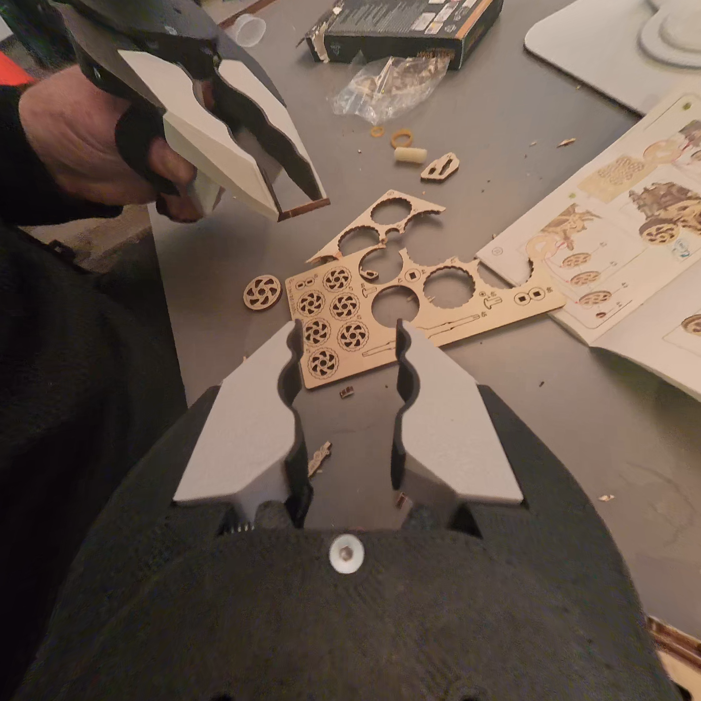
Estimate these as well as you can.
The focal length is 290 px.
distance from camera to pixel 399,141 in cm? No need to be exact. about 26 cm
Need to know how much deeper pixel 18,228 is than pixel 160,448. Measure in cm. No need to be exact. about 14 cm
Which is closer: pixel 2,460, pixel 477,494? pixel 477,494
